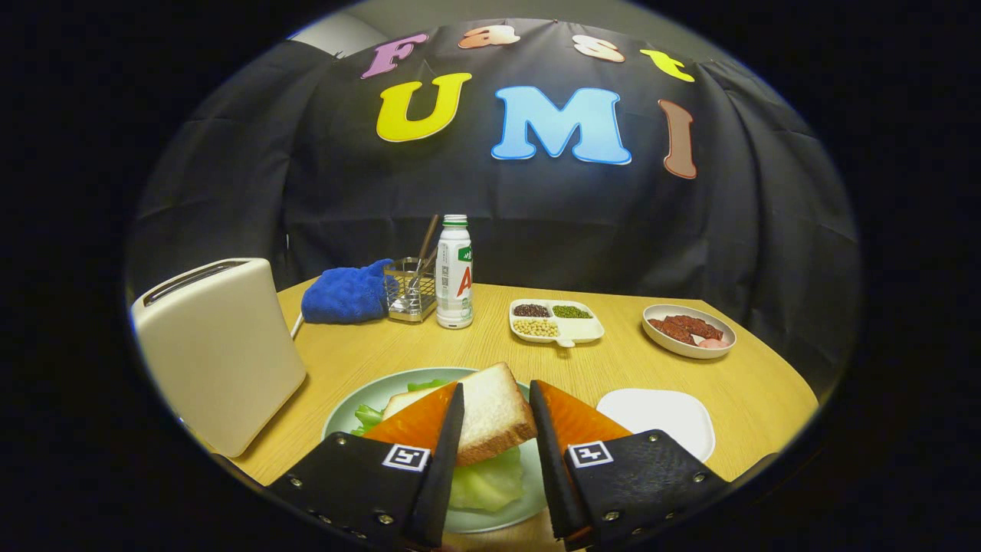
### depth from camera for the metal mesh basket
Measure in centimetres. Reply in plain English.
Approximately 42.2 cm.

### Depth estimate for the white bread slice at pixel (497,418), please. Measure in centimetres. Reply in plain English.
Maybe 10.9 cm.

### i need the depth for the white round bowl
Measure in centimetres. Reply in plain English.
Roughly 46.6 cm from the viewpoint.

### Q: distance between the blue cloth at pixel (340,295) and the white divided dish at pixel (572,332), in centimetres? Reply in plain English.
My estimate is 40.3 cm.

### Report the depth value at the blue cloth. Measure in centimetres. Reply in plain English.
It's roughly 37.7 cm from the lens.

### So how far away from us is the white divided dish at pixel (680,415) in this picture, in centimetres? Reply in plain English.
Estimated at 18.7 cm.

